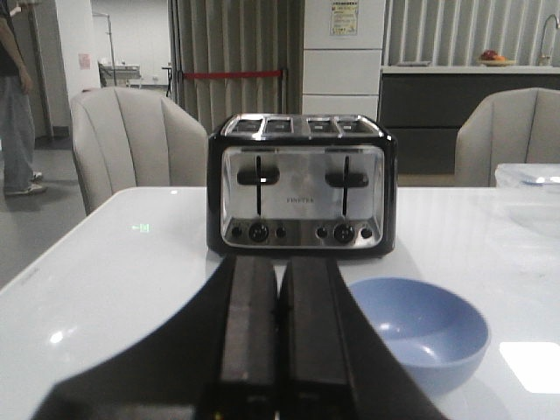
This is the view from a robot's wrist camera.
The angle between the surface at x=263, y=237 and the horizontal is 72°.
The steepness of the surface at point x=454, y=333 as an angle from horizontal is 62°.
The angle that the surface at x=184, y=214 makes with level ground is 0°.
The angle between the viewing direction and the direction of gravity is 70°.
